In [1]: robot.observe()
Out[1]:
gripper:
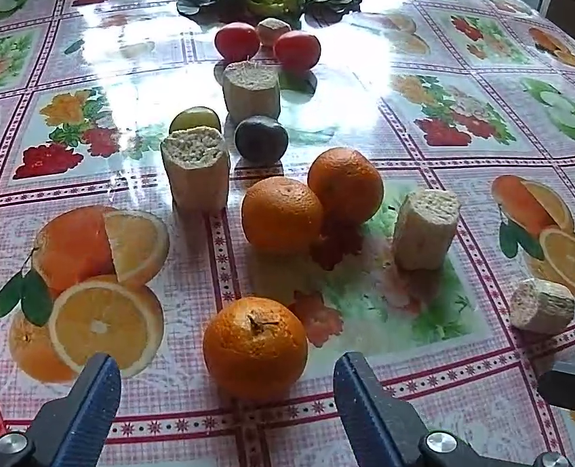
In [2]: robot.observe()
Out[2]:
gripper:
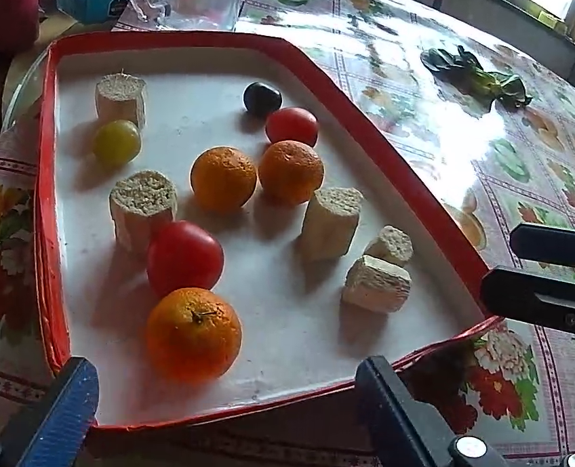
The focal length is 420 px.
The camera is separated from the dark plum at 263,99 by 11.2 inches.
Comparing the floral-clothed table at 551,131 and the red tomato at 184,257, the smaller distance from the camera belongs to the red tomato.
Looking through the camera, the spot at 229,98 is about 12.1 inches away.
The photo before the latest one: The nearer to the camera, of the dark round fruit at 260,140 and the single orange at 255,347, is the single orange.
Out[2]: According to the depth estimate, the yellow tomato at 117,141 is 8.4 inches from the camera.
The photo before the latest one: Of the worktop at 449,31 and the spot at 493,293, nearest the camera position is the spot at 493,293.
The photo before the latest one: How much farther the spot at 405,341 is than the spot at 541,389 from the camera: 1.3 inches.
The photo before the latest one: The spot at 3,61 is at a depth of 11.0 inches.
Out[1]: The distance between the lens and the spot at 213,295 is 6.5 inches.
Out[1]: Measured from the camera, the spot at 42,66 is 10.9 inches away.
